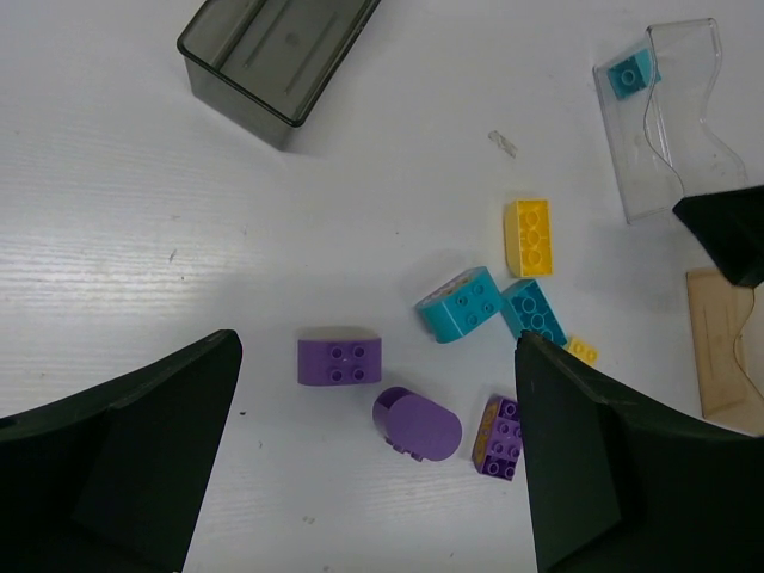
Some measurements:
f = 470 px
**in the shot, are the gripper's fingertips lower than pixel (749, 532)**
no

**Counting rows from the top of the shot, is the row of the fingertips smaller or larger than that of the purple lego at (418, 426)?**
smaller

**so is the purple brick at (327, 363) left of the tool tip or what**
yes

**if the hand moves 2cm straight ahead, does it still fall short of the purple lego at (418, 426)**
yes

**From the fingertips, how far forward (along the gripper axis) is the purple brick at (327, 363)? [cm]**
8.6

